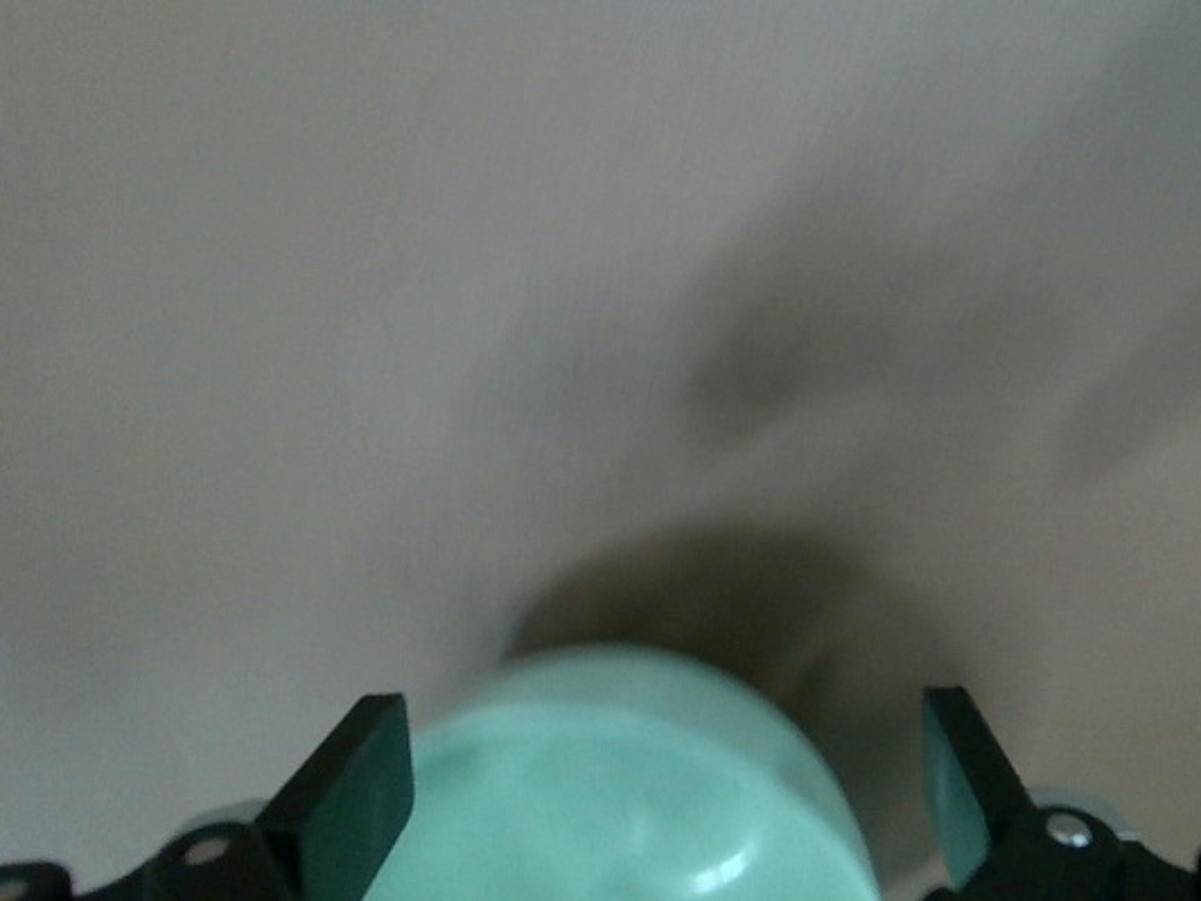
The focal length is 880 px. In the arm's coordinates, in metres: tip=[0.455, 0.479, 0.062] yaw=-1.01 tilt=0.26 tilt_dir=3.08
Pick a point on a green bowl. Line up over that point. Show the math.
Green bowl: at (655, 818)
Where the gripper would land: (722, 532)
Gap right in the image ~ -0.018 m
Gap up in the image ~ -0.081 m
Image right, in the arm's axes = (cos(yaw), sin(yaw)) = (cos(-1.01), sin(-1.01)) = (0.532, -0.847)
Image up, in the arm's axes = (-sin(yaw), cos(yaw)) = (0.847, 0.532)
Move = gap right * image right + gap up * image up = -0.018 * (0.532, -0.847) + (-0.081) * (0.847, 0.532) = (-0.078, -0.028) m
Target = tip + move = (0.455, 0.479) + (-0.078, -0.028) = (0.377, 0.451) m
Length of the move = sqrt((-0.078)**2 + (-0.028)**2) = 0.083 m
Lined up before moving (within 0.02 m)? 0.083 >= 0.02, so no
